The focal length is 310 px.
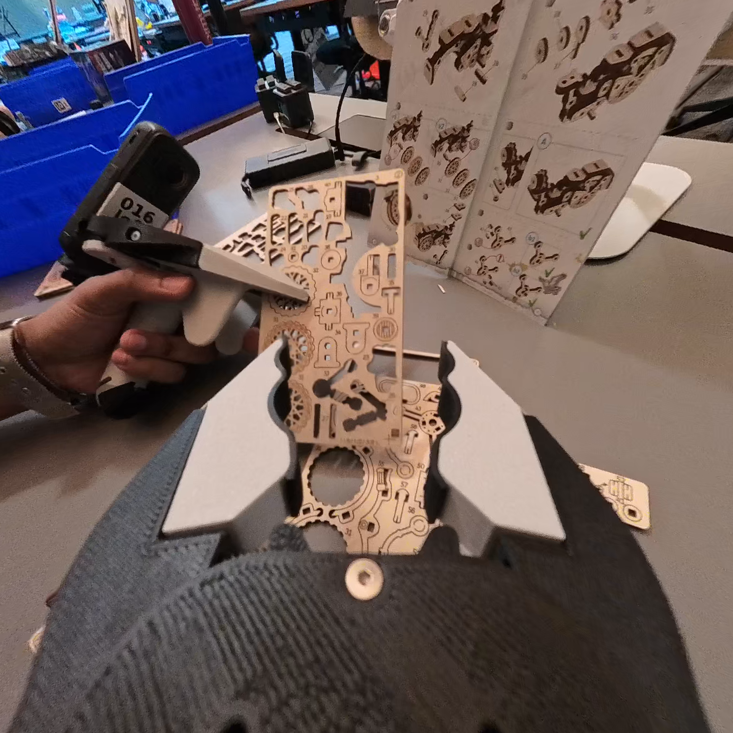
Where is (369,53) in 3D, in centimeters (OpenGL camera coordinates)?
(0.3, 27.8, -27.3)

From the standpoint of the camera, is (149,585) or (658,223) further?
(658,223)

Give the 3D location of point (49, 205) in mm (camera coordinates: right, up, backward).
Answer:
(-377, 191, -365)

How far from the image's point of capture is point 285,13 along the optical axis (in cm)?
205.4

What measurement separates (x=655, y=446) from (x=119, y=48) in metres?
1.195

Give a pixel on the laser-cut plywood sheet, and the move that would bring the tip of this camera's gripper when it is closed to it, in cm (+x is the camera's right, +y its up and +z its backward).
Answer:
[349, 317], offset (-1.0, 1.4, -2.7)

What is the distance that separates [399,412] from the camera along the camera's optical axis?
0.542 ft

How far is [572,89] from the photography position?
0.164m

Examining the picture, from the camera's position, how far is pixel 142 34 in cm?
311.2

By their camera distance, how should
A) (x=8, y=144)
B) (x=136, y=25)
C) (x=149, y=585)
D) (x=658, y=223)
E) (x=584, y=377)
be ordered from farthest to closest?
(x=136, y=25) > (x=8, y=144) > (x=658, y=223) > (x=584, y=377) > (x=149, y=585)

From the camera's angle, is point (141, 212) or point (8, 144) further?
point (8, 144)

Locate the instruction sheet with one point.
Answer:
[515, 159]

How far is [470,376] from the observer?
0.105m

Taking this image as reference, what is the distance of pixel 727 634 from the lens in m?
0.118

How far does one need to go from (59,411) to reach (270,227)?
192 mm

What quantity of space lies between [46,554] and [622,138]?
394 mm

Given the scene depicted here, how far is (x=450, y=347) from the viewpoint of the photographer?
12.3 centimetres

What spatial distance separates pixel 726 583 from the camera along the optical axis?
0.413 ft

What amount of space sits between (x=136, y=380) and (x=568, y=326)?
298mm
